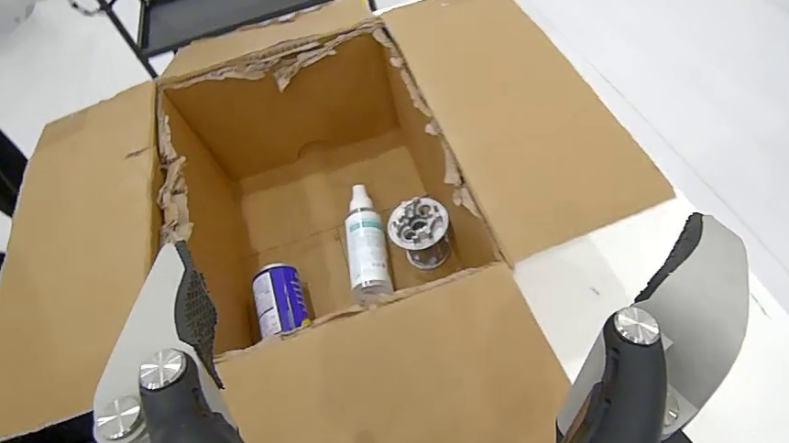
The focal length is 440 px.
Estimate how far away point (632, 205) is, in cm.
26.9
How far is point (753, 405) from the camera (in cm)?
34.6
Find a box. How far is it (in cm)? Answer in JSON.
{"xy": [241, 152], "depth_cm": 50.9}
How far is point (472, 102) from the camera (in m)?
0.347
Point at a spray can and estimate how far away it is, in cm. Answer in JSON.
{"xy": [364, 225], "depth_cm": 44.5}
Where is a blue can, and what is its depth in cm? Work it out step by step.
Location: (278, 293)
Edge pixels: (255, 303), (303, 293)
Size in the image = √((303 - 255)² + (303 - 293)²) = 49 px
Real size ≈ 4.3 cm
Distance = focal length · real size / size in the image = 440 · 4.3 / 49 = 38.6 cm
